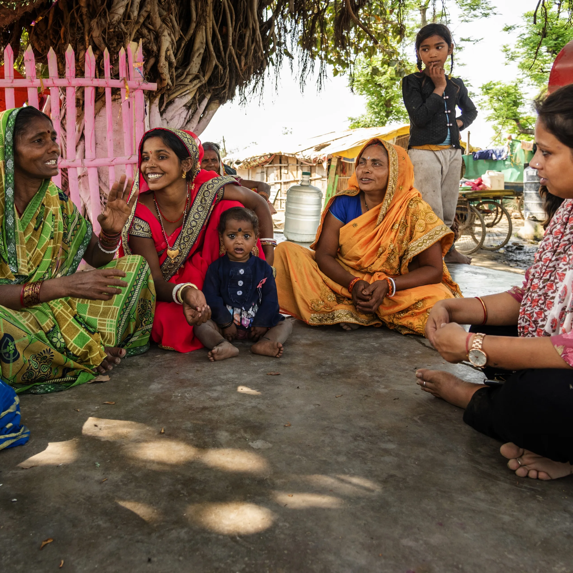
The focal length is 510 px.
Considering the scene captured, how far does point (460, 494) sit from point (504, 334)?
2.91 feet

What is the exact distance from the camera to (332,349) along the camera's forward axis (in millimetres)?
3363

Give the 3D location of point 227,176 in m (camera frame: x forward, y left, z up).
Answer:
(3.84, 0.44, 0.82)

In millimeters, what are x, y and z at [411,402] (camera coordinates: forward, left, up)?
(2498, -608, -564)

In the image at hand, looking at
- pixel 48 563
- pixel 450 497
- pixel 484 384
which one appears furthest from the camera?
pixel 484 384

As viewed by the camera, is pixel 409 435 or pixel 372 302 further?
pixel 372 302

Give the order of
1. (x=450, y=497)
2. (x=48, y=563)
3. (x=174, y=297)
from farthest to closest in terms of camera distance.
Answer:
(x=174, y=297)
(x=450, y=497)
(x=48, y=563)

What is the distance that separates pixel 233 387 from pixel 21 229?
4.48 feet

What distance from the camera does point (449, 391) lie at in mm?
2418

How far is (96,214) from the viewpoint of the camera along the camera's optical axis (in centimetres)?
523

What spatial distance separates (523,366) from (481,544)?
25.0 inches

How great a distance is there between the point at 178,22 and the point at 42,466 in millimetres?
5392

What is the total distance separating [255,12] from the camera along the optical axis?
6258mm

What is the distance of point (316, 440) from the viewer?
211 cm

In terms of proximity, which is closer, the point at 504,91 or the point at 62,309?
the point at 62,309

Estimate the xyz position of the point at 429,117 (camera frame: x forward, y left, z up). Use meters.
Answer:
(5.17, -1.44, 1.69)

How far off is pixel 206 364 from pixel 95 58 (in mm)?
3989

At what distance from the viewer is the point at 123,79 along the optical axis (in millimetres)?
5062

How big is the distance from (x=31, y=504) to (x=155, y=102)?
4.97 metres

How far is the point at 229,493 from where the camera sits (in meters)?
1.73

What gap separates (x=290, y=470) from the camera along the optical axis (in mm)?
1877

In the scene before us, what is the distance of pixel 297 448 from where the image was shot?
2.04m

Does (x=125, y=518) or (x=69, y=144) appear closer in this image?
(x=125, y=518)
